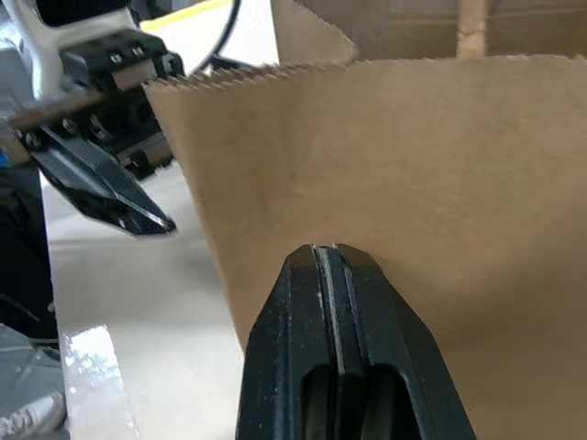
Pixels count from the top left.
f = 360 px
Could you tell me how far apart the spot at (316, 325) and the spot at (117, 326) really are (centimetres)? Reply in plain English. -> Just about 17.7 centimeters.
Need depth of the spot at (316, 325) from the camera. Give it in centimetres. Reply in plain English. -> It's 6.2 centimeters away.
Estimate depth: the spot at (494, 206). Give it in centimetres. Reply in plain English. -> I'd estimate 8.2 centimeters.
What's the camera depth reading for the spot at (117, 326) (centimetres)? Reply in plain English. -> It's roughly 20.1 centimeters from the lens.
